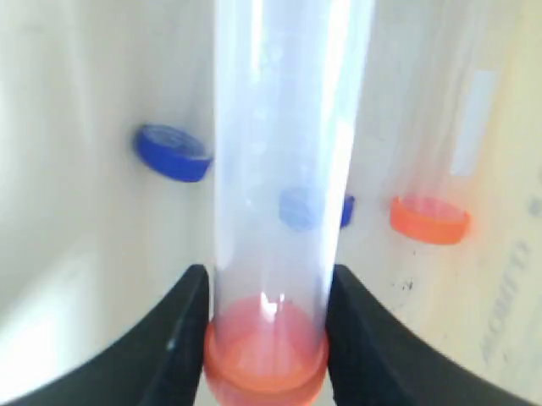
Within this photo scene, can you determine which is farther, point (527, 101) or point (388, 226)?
point (388, 226)

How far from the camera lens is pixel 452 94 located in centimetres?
19.0

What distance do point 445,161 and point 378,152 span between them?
3.1 centimetres

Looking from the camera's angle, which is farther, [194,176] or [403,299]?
[403,299]

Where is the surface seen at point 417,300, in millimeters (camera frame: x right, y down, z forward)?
(82, 64, 234)

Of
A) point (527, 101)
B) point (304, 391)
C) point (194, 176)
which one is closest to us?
point (304, 391)

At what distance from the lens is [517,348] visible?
0.515 feet

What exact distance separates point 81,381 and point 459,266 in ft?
0.613

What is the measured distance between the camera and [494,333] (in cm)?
17.1

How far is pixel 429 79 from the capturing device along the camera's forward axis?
7.46 inches

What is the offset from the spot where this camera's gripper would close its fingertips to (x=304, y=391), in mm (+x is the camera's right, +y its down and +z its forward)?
(9, 15, -24)

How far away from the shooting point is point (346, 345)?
0.093m

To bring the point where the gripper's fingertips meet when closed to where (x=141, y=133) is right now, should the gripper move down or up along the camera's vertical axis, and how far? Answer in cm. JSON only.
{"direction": "up", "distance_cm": 5.6}

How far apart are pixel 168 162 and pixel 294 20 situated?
109 mm

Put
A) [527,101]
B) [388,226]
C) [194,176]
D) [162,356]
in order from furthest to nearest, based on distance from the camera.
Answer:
1. [388,226]
2. [194,176]
3. [527,101]
4. [162,356]

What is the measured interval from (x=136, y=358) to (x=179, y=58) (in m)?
0.150

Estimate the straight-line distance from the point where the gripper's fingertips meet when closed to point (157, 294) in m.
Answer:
0.139

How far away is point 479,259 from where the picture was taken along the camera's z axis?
188 mm

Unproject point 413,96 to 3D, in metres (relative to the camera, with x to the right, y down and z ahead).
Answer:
(0.066, -0.041, 0.193)

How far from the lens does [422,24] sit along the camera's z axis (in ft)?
0.594

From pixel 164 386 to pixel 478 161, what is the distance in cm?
17.4

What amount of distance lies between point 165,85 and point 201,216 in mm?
70

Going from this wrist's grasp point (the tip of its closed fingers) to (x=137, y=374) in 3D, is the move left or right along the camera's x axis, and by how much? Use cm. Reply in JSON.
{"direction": "left", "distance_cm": 2.0}

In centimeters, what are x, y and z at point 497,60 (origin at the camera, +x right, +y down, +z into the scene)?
(9.6, -5.3, 17.8)

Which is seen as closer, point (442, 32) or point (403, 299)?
point (442, 32)

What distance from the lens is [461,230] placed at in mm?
193

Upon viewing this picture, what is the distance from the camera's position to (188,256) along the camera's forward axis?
0.232 m
